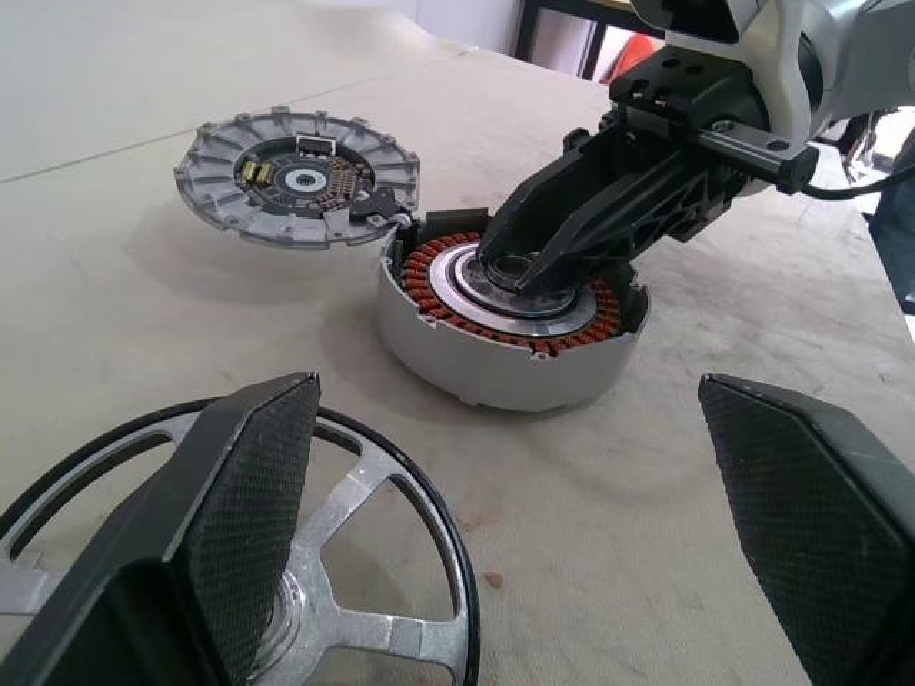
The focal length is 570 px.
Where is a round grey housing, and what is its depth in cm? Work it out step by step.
Location: (290, 179)
Endpoints: (179, 164), (418, 193)
Size in pixels = sqrt((418 - 179)**2 + (193 - 164)**2) = 241 px
Real size ~ 8.2 cm
Distance = focal length * real size / size in pixels = 570 * 8.2 / 241 = 19.4 cm
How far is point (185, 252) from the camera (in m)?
0.20
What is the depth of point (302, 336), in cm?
18.0
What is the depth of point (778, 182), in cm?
14.8
